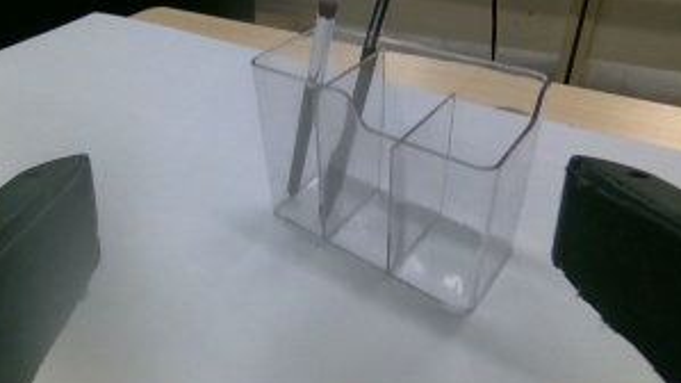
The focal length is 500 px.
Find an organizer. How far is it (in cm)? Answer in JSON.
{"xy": [404, 176], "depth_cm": 21.3}
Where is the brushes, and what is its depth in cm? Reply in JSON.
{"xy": [367, 58], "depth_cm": 25.4}
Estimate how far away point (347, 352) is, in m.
0.221
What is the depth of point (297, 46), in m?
0.272
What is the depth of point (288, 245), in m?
0.281
